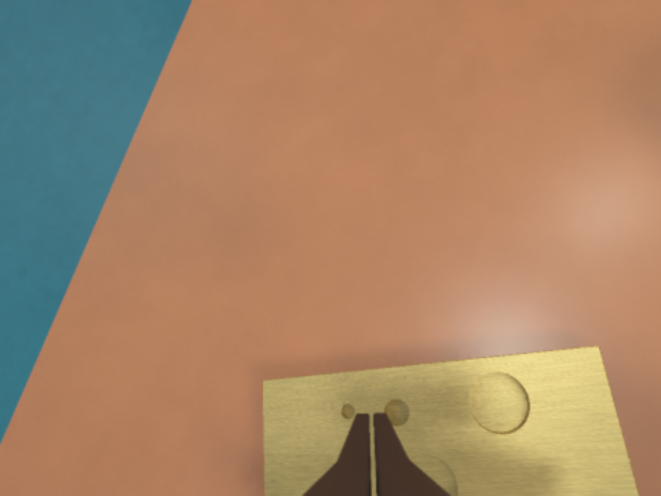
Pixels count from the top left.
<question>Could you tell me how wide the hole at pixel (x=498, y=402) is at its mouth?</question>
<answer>0.027 m</answer>
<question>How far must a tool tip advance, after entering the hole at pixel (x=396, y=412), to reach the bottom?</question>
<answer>0.008 m</answer>
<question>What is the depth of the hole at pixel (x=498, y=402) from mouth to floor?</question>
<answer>0.008 m</answer>
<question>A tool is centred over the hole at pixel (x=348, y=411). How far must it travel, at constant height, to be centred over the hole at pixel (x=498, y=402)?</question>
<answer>0.071 m</answer>
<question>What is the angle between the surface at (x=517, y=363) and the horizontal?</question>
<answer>0 degrees</answer>
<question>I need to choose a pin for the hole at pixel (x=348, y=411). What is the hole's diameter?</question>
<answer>0.007 m</answer>
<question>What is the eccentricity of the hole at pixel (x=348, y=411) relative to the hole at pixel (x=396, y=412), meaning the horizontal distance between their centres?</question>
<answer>0.024 m</answer>
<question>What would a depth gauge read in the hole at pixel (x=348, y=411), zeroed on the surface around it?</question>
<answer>0.006 m</answer>
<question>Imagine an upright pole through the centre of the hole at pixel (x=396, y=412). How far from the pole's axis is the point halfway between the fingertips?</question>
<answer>0.007 m</answer>
